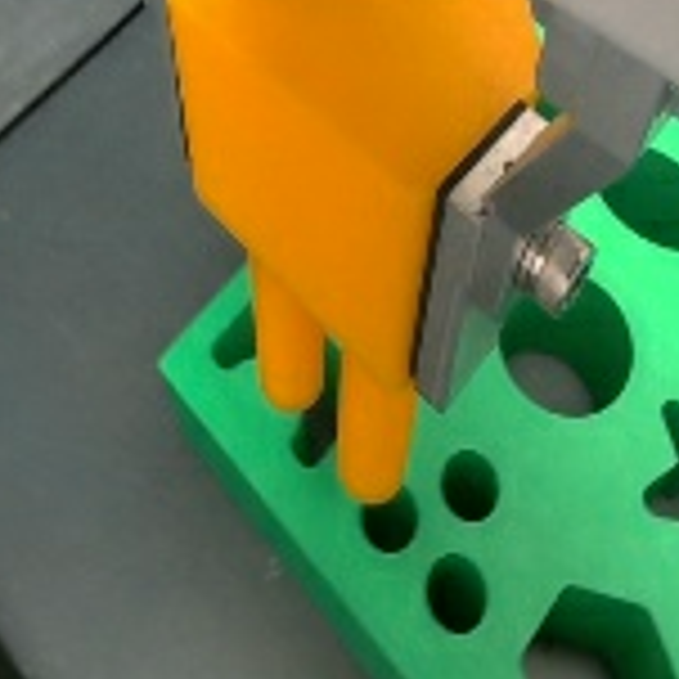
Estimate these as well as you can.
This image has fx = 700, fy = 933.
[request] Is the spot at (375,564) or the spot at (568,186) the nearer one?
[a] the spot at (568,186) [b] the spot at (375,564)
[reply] a
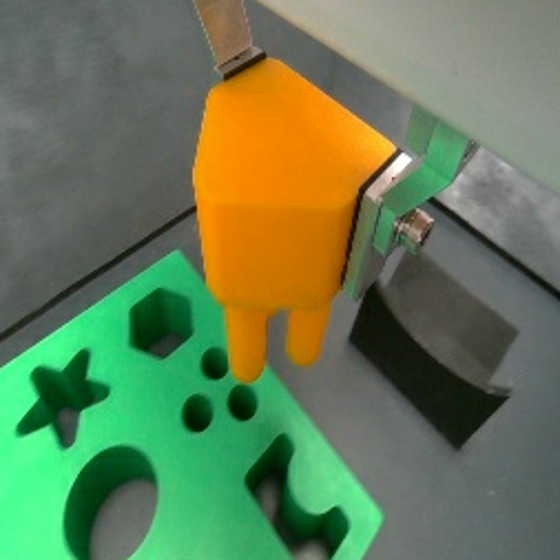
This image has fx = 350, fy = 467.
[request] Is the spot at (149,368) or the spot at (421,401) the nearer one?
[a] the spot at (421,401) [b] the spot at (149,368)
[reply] b
